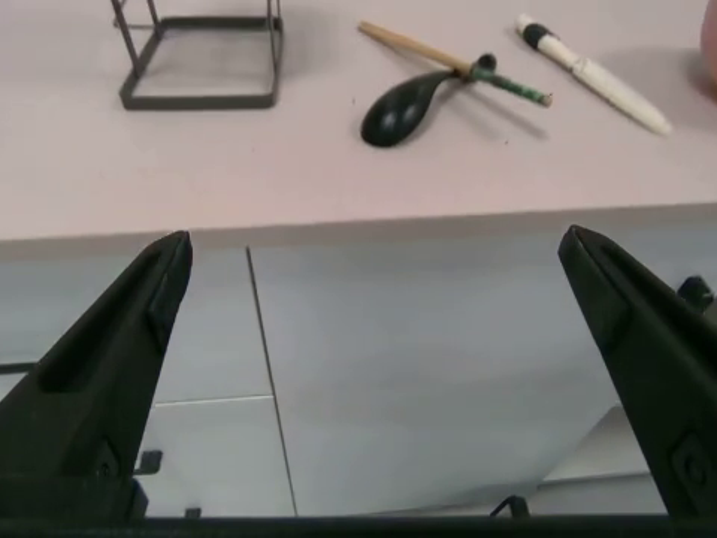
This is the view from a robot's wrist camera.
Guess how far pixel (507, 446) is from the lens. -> The camera is 60 centimeters from pixel (507, 446).
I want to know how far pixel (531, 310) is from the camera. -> Depth: 38 centimeters.
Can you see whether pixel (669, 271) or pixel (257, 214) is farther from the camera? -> pixel (669, 271)
